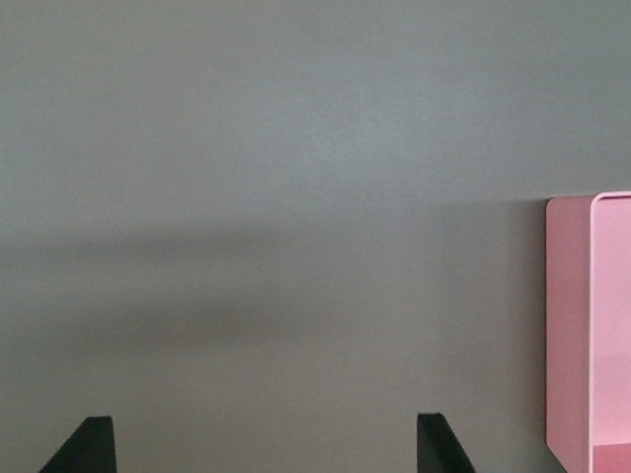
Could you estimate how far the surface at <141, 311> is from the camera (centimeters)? approx. 56.3 cm
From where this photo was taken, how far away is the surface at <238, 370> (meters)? approx. 0.578 m
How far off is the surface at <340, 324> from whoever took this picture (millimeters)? approx. 582 mm
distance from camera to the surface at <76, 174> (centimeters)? approx. 54.2 cm
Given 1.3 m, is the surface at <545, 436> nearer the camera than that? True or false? true
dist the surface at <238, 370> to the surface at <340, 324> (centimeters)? approx. 12.6 cm
